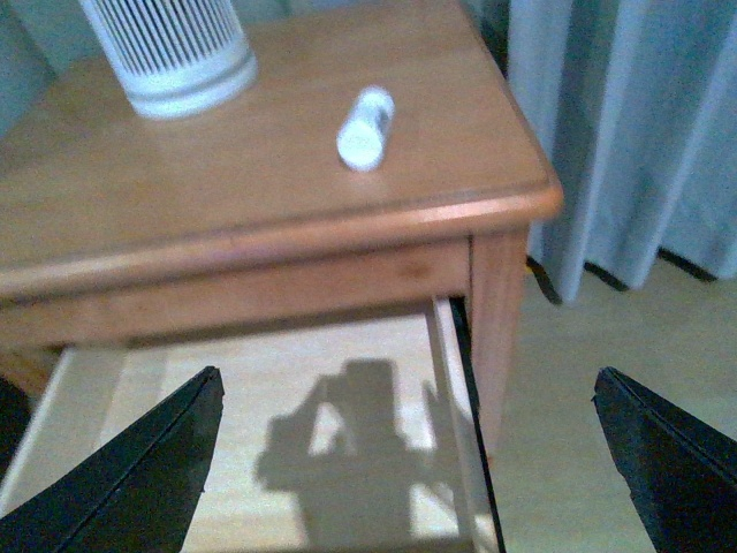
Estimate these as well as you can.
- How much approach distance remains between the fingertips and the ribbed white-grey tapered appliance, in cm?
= 35.1
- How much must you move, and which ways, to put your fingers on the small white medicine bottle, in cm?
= left 1.1 / up 0.8 / forward 22.6
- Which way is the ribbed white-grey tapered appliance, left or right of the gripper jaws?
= left
